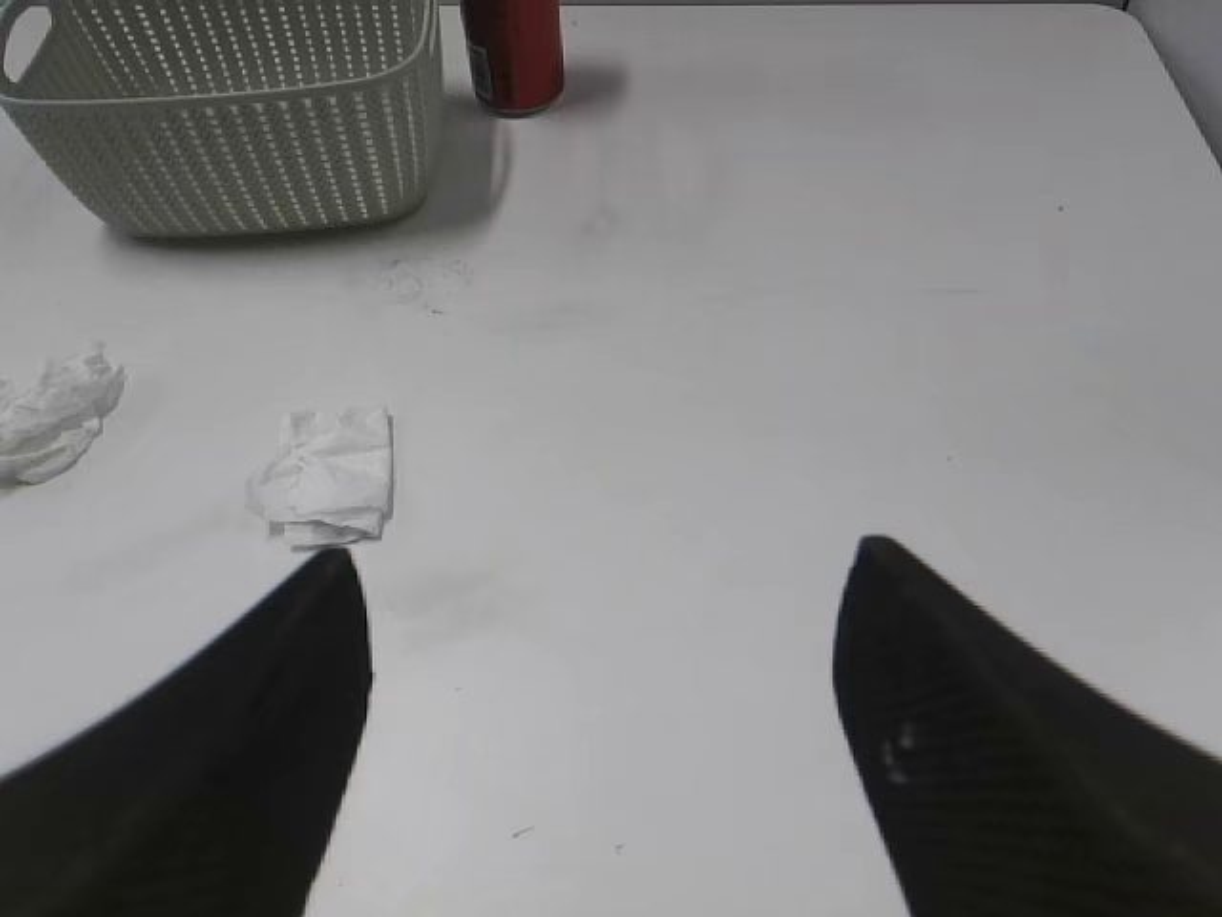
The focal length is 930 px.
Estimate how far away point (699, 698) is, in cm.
32.3
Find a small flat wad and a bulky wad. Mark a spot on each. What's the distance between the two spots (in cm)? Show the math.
Small flat wad: at (327, 474), depth ≈ 38.4 cm
Bulky wad: at (54, 411), depth ≈ 40.3 cm
Offset in the image plane ≈ 12.4 cm
Depth offset = 40.3 - 38.4 = 1.9 cm
Distance = √(offset in the image plane² + depth offset²) = √(12.4² + 1.9²) = 12.5 cm
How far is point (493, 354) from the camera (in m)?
0.435
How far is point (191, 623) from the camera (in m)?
0.350
